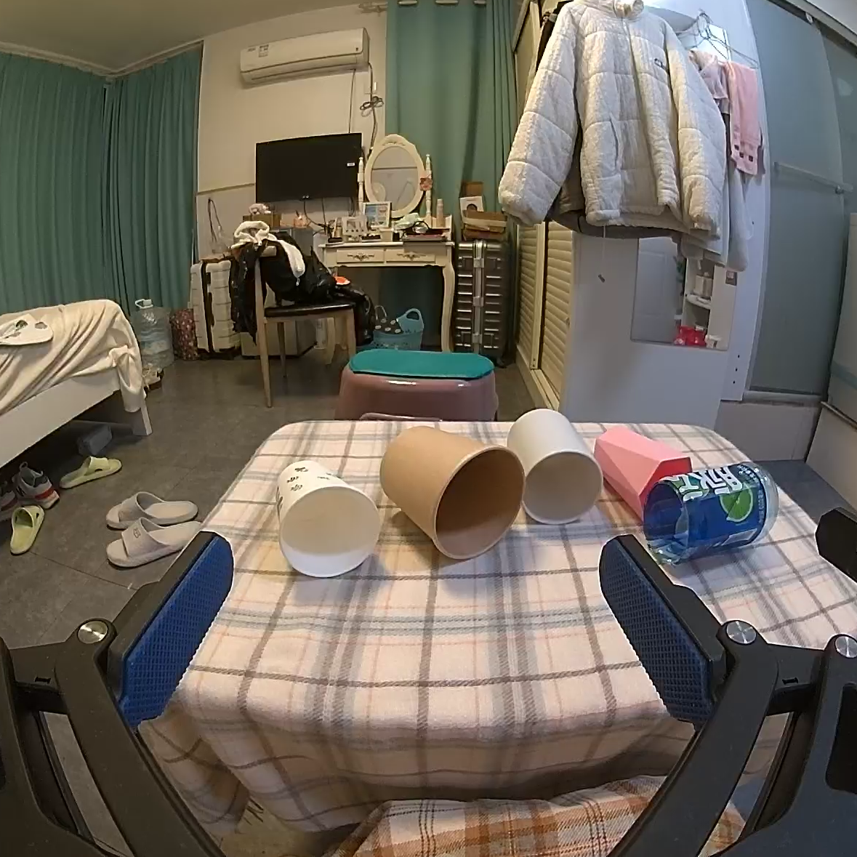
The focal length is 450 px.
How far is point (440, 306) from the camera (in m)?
2.584
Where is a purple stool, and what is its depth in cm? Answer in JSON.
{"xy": [418, 389], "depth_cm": 86.3}
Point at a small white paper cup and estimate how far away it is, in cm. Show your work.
Pixel: (327, 520)
Edge pixels: (277, 522), (380, 514)
Span in the image = √((380 − 277)² + (522 − 514)²) = 103 px
Physical span ≈ 7.1 cm
Distance from the camera = focal length × physical span ÷ span in the image = 450 × 7.1 ÷ 103 = 31.0 cm
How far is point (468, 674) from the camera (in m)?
0.222
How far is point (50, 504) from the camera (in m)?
1.117
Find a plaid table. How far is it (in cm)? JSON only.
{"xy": [403, 647], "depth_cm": 24.4}
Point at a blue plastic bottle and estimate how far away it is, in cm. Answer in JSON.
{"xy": [712, 512], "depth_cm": 26.7}
